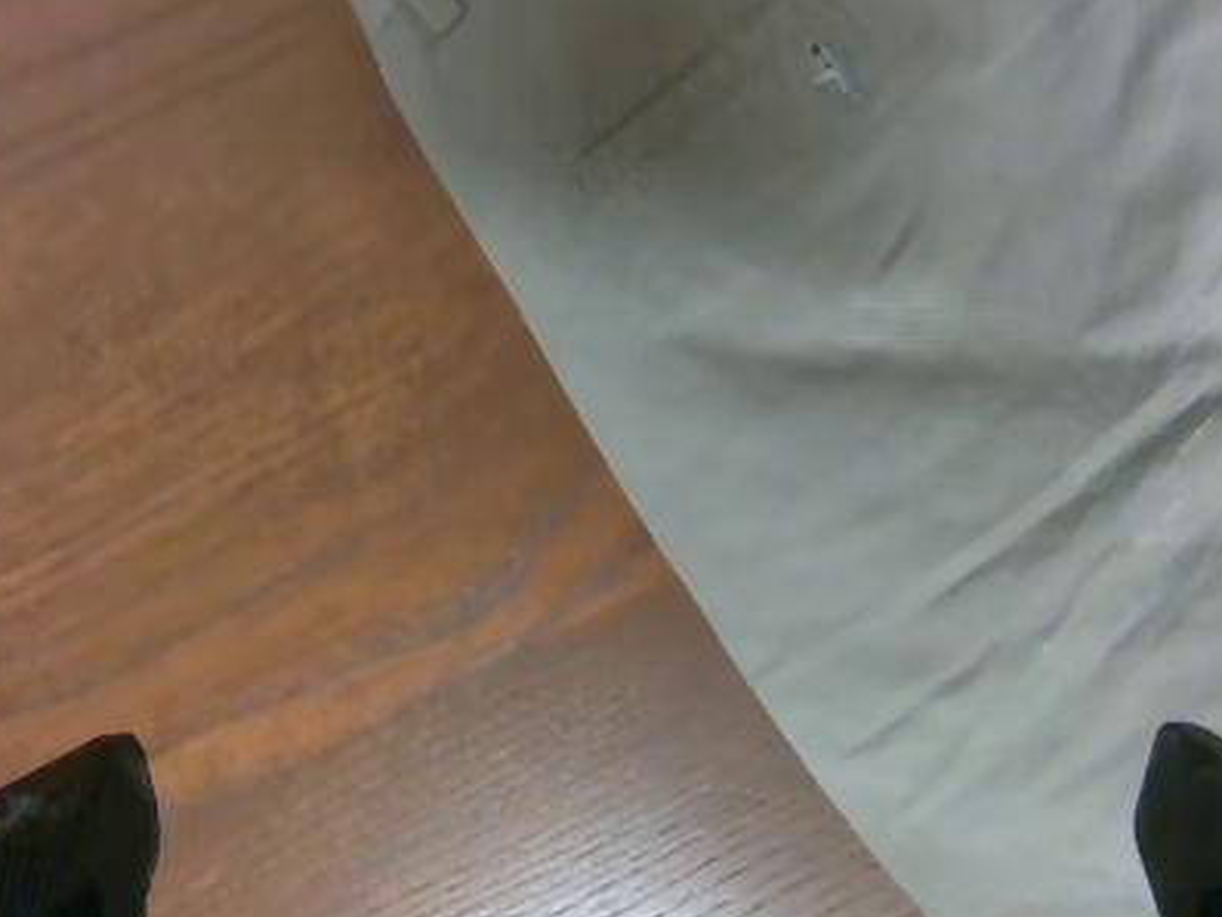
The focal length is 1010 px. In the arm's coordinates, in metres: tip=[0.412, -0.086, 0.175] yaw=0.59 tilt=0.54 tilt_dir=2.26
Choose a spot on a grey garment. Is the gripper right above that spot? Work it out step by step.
Grey garment: at (1056, 220)
Spot straight below the gripper: (683, 643)
Gap right in the image ≈ 0.095 m
Gap up in the image ≈ 0.108 m
Image right, in the arm's axes = (cos(yaw), sin(yaw)) = (cos(0.59), sin(0.59)) = (0.831, 0.556)
Image up, in the arm's axes = (-sin(yaw), cos(yaw)) = (-0.556, 0.831)
Move = gap right × image right + gap up × image up = 0.095 × (0.831, 0.556) + 0.108 × (-0.556, 0.831) = (0.019, 0.143) m
Goal = tip + move = (0.412, -0.086) + (0.019, 0.143) = (0.431, 0.057) m
Distance to move = √(0.019² + 0.143²) = 0.144 m
Lined up (within 0.02 m)? 0.144 ≥ 0.02, so no
